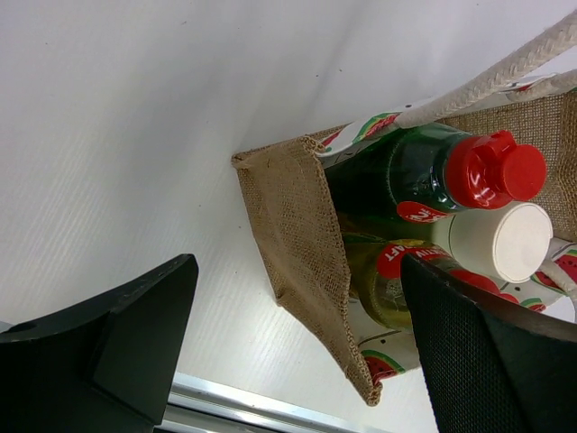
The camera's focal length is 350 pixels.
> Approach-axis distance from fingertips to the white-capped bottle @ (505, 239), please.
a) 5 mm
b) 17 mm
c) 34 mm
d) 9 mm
c
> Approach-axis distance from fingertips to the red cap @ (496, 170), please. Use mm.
13 mm
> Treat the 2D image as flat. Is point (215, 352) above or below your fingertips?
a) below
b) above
a
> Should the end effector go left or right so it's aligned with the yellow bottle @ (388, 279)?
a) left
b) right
b
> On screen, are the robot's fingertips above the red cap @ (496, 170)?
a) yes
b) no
b
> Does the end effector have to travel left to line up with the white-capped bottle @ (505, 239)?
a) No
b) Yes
a
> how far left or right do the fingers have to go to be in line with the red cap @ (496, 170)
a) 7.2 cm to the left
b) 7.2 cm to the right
b
